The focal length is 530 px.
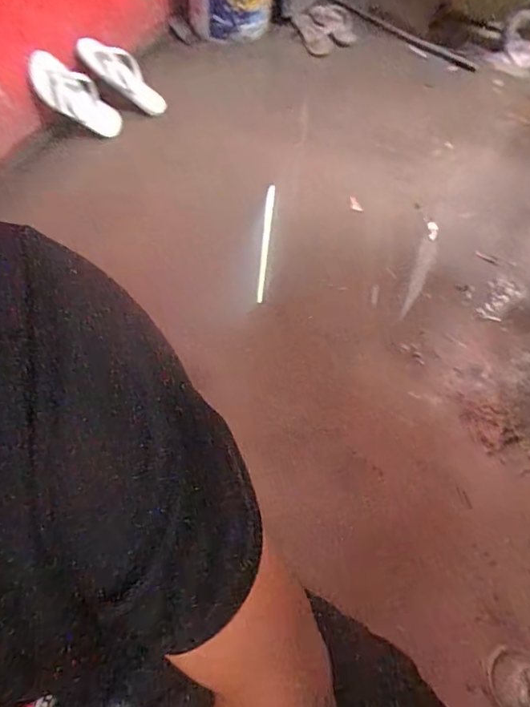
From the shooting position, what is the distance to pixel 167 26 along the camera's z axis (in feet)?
4.80

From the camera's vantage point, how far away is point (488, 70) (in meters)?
1.81

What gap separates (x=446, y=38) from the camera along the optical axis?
6.041 ft

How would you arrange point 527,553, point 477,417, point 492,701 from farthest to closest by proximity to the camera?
point 477,417 → point 527,553 → point 492,701

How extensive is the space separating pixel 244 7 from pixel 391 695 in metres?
1.71

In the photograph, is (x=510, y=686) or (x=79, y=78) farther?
(x=79, y=78)

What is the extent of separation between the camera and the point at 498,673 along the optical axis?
0.80 m

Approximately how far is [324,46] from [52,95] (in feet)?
3.10

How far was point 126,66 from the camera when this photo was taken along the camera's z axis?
1.26 m

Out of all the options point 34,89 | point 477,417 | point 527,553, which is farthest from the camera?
point 34,89

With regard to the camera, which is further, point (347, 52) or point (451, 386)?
point (347, 52)

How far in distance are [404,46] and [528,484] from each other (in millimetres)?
1479

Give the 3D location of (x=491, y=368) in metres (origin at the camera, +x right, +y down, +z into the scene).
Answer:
(0.464, 0.030, 1.078)

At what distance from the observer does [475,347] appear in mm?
1106

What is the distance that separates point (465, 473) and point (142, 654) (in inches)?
28.02

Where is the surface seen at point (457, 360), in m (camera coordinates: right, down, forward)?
(0.396, 0.014, 1.083)

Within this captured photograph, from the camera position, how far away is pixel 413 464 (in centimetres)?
99.1

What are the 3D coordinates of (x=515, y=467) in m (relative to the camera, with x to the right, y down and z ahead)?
(0.466, 0.212, 0.983)

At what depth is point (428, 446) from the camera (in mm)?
1000

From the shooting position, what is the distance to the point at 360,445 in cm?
101.0

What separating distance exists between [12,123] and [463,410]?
113.6 cm

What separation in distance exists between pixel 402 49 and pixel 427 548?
5.242 ft
